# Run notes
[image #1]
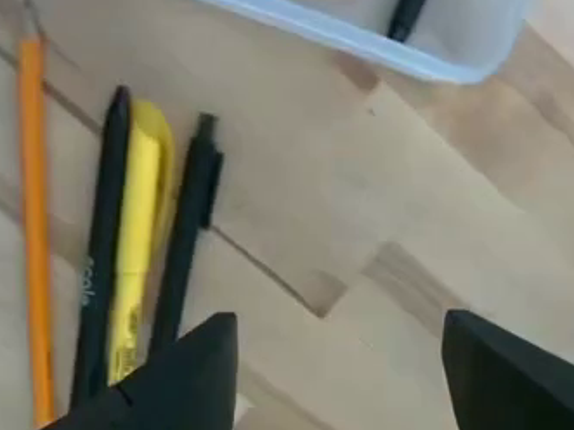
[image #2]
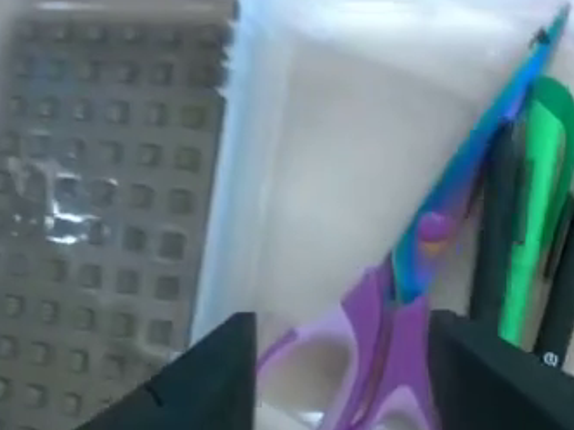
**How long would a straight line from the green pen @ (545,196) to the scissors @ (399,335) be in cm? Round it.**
7 centimetres

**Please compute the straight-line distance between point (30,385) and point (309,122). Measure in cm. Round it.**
16 centimetres

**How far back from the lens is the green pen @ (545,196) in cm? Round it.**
18 centimetres

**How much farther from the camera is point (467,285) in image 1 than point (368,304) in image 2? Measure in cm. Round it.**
5 centimetres

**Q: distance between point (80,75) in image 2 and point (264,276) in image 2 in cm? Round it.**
12 centimetres

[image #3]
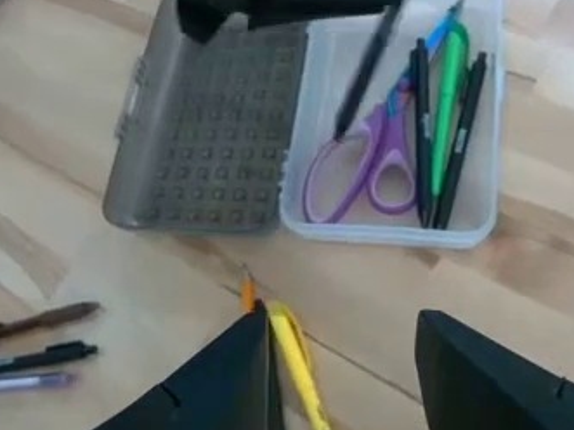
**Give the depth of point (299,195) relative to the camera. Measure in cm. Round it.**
39 centimetres

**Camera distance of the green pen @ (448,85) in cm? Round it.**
39 centimetres

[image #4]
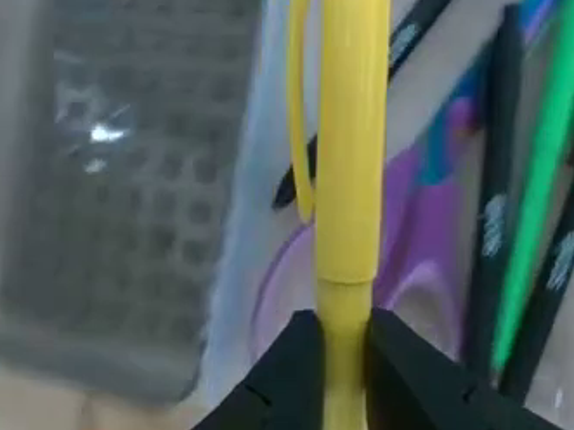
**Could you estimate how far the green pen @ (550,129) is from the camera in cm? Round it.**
19 centimetres

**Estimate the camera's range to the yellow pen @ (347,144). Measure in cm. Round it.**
9 centimetres

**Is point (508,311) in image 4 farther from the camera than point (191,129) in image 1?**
No

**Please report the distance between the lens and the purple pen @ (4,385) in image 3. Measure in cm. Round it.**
40 centimetres

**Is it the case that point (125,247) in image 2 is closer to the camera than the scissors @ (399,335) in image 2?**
No

